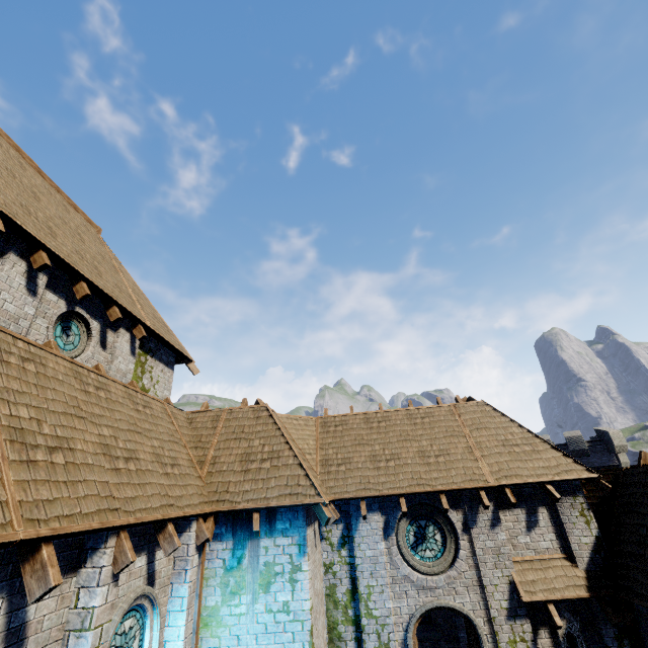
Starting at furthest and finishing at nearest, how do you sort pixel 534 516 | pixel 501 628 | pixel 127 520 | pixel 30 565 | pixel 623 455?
pixel 623 455 > pixel 534 516 > pixel 501 628 > pixel 127 520 > pixel 30 565

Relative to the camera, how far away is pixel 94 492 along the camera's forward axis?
5184 millimetres

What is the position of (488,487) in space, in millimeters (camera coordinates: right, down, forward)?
(5463, 5429, 10758)

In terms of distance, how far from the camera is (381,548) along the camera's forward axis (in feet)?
34.6

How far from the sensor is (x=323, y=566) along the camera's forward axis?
10633 millimetres

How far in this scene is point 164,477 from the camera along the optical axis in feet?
24.7

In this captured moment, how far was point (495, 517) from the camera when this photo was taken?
34.9ft

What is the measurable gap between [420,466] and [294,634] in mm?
6228

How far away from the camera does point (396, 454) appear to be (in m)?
12.3

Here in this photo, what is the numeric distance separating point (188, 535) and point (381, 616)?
6.57 metres

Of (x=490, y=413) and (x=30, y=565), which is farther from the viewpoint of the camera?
(x=490, y=413)

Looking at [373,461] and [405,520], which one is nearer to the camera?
[405,520]

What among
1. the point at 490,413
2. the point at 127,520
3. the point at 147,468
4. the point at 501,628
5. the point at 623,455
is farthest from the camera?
the point at 623,455

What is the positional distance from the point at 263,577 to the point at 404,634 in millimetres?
5028

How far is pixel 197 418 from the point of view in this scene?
37.9 ft

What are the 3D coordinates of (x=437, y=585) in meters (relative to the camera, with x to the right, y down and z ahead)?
(3.53, 8.10, 10.03)

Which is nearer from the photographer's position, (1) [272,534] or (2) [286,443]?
(1) [272,534]

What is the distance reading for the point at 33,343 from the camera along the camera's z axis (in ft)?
20.5

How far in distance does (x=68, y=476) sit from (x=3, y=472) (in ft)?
3.41

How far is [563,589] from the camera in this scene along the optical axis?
9508 millimetres

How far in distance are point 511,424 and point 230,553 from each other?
10914mm

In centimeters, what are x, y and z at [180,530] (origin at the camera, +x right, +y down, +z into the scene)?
(-343, 494, 777)

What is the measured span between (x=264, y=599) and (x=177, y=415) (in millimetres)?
5874
